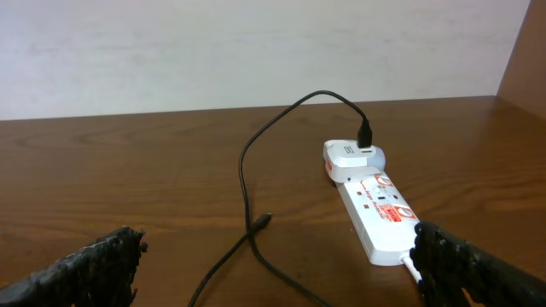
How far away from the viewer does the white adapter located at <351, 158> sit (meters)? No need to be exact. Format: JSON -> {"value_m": 0.33}
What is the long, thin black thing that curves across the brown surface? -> It is a black cable.
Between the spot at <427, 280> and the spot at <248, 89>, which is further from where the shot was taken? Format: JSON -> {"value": "spot at <248, 89>"}
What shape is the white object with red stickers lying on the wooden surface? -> It is a long rectangular bar.
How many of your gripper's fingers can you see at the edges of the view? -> Two gripper fingers are visible.
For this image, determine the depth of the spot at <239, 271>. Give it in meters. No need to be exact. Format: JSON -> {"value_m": 0.27}
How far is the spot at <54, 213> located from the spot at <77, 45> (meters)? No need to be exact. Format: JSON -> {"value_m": 0.34}
